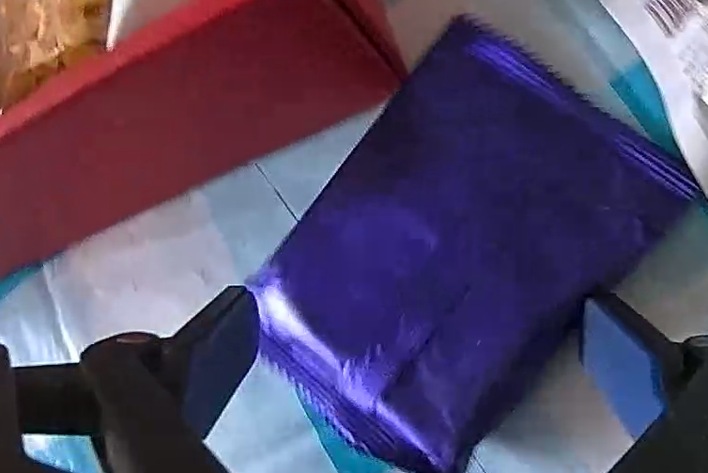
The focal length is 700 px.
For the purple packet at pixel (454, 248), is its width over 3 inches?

No

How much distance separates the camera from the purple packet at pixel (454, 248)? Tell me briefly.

5.5 inches from the camera.

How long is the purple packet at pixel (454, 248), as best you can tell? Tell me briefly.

It measures roughly 3.4 inches.

